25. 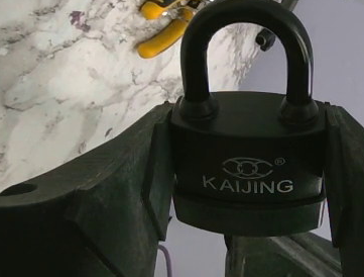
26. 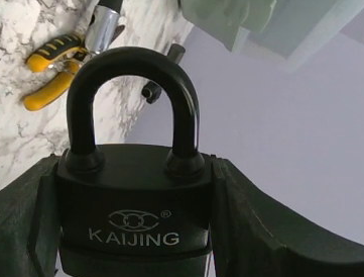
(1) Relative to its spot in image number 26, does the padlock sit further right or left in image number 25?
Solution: right
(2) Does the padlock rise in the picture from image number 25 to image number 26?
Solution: no
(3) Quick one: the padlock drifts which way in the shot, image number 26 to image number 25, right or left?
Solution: right
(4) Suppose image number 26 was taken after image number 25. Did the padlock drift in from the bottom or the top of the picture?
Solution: the top
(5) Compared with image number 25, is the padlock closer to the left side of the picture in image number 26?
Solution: yes
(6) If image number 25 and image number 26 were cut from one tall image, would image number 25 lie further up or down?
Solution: down
